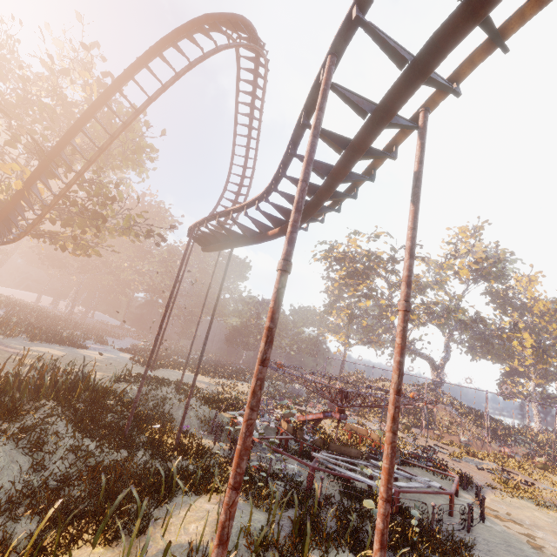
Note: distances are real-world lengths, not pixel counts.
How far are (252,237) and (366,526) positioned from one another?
413 inches

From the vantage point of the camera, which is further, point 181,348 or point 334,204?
point 181,348

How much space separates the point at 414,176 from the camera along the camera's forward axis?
5043 millimetres

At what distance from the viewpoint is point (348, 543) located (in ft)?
26.7

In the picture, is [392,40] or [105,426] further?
[105,426]

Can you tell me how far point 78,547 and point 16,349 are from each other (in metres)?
19.8

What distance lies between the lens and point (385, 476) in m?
3.75

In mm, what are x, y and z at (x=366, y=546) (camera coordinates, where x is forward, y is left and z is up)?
(7539, -2391, -7268)

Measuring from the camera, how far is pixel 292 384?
4350 cm

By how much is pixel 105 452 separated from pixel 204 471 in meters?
3.50

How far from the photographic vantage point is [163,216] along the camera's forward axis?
69.4 metres

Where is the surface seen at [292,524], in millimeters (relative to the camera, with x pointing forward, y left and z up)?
(7996, -412, -7059)

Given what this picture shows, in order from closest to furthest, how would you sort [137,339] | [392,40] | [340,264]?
[392,40]
[340,264]
[137,339]

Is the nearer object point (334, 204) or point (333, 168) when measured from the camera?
point (333, 168)

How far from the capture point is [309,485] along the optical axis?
9.86m

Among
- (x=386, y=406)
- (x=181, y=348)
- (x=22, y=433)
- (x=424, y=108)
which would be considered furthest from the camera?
(x=181, y=348)

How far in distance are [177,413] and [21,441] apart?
29.0 ft

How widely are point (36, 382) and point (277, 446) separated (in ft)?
35.7

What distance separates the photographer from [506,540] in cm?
1027

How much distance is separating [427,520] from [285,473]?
5.37 metres

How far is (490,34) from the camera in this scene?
3.95m

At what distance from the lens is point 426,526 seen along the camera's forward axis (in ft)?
30.5

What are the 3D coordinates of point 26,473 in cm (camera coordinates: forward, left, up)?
(743, 672, -519)
